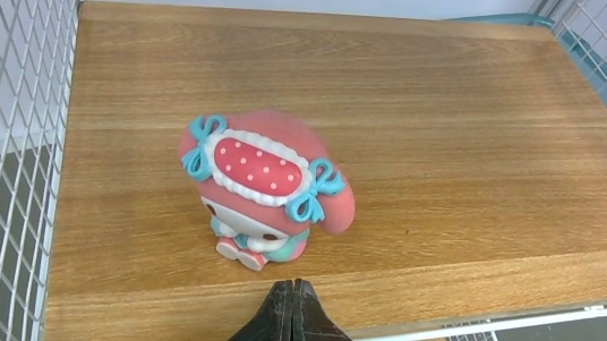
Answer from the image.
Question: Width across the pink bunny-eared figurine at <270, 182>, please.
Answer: 4.0 cm

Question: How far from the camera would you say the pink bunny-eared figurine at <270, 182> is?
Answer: 12.2 cm

